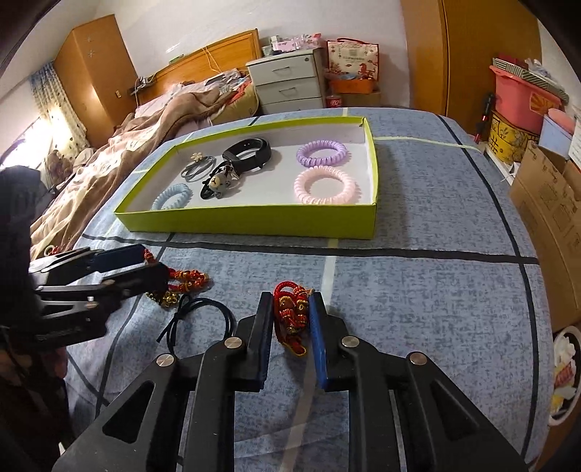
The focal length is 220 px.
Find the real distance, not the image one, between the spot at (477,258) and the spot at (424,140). Approx. 17.0 centimeters
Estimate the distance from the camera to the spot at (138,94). Approx. 152.5 centimeters
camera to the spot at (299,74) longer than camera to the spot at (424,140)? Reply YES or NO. YES
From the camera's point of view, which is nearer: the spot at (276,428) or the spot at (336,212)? The spot at (276,428)
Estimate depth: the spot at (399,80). Approx. 116.2 centimeters
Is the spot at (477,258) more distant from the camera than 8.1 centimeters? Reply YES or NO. YES
